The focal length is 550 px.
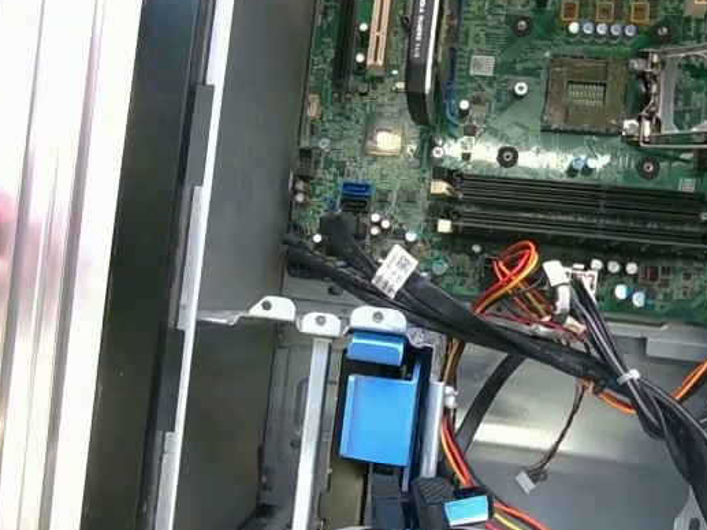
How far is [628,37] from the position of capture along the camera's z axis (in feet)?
0.972

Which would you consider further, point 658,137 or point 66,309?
point 66,309

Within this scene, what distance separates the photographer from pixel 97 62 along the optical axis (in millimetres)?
376

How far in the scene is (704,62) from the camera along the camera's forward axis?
28.9cm

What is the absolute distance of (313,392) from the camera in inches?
6.83

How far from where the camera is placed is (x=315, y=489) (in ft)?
0.569

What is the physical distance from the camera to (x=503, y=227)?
27.4 centimetres

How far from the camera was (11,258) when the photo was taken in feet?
1.238

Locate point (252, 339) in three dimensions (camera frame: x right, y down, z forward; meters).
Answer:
(-0.054, 0.040, 0.290)

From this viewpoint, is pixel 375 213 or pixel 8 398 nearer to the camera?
pixel 375 213

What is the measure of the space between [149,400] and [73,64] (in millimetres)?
307

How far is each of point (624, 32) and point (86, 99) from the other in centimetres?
33.8

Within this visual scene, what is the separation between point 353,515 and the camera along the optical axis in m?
0.170

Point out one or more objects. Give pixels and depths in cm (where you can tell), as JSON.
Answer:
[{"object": "carrier", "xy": [379, 420], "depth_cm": 16.6}, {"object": "black disk wire connector", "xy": [468, 510]}]

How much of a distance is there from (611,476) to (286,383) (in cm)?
19.7

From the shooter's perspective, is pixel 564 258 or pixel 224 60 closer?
pixel 224 60

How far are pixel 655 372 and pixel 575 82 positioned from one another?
167 millimetres

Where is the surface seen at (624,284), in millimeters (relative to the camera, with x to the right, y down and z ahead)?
(143, 11, 281)
